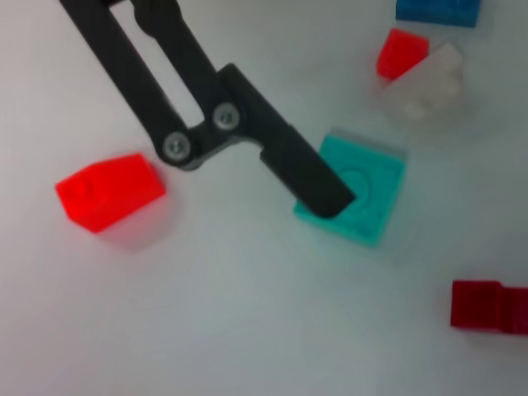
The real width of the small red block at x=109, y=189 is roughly 2.2 cm.
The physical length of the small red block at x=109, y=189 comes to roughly 3.3 cm.
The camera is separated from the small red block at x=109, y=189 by 22.7 cm.
